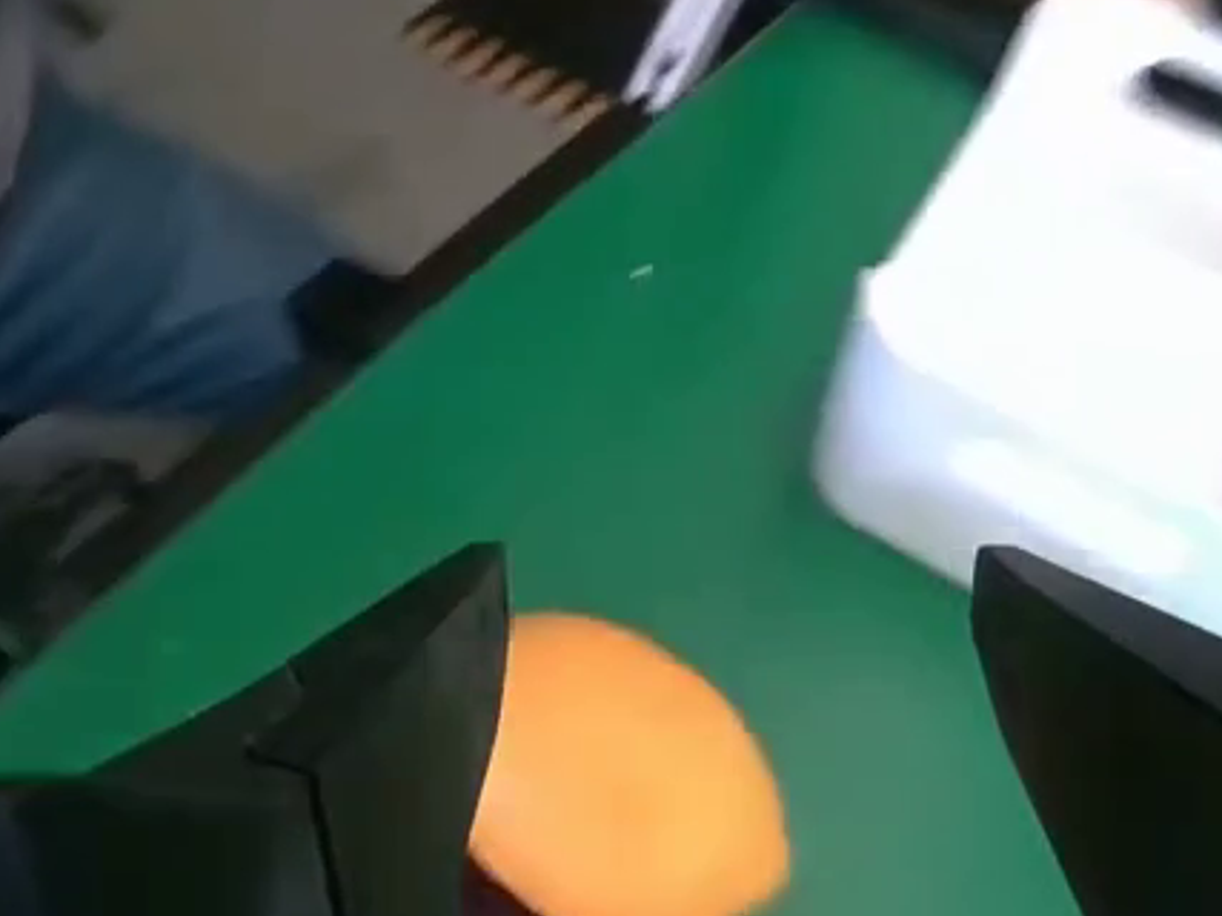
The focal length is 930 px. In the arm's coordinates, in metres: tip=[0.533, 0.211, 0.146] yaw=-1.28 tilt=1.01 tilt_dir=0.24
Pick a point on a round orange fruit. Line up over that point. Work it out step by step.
Round orange fruit: at (631, 820)
Spot straight below the gripper: (673, 798)
Error right in the image ≈ -0.009 m
Error up in the image ≈ -0.005 m
Image right, in the arm's axes = (cos(yaw), sin(yaw)) = (cos(-1.28), sin(-1.28)) = (0.287, -0.958)
Image up, in the arm's axes = (-sin(yaw), cos(yaw)) = (0.958, 0.287)
Move = error right × image right + error up × image up = -0.009 × (0.287, -0.958) + (-0.005) × (0.958, 0.287) = (-0.007, 0.007) m
New position = tip + move = (0.533, 0.211) + (-0.007, 0.007) = (0.526, 0.218) m
Distance to move = √((-0.007)² + 0.007²) = 0.010 m
Lined up before the move (within 0.02 m)? 0.010 < 0.02, so yes
